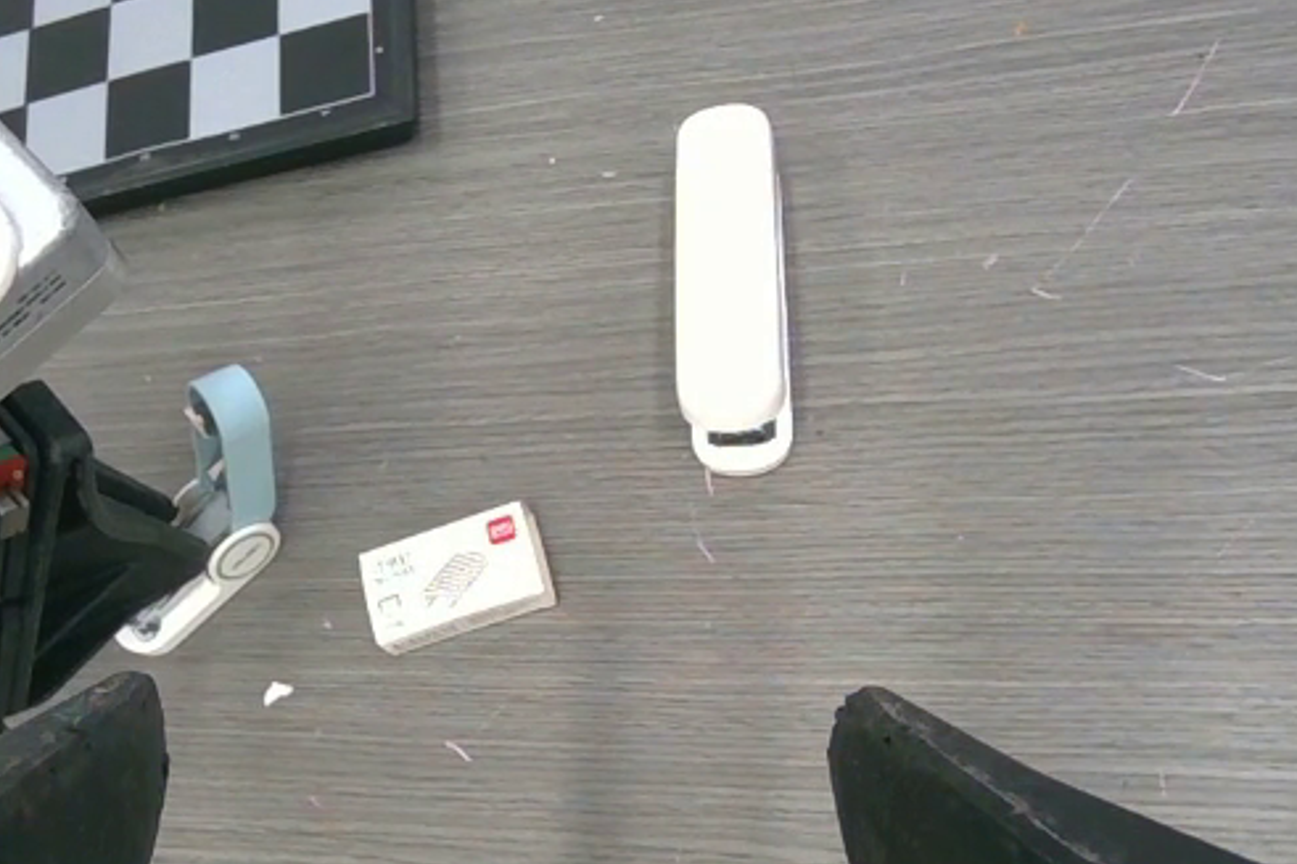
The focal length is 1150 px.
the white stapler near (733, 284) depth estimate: 30.8 cm
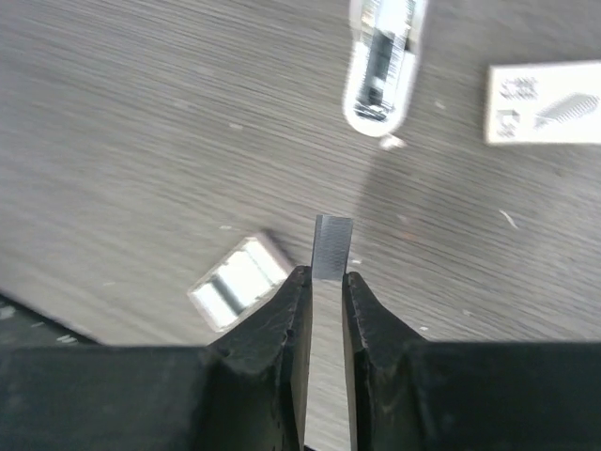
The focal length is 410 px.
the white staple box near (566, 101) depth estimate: 15.6 cm
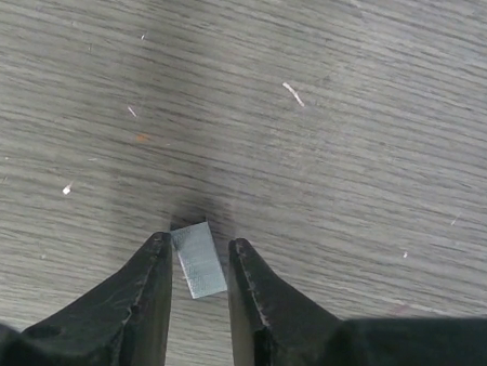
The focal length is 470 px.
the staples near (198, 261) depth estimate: 15.5 cm
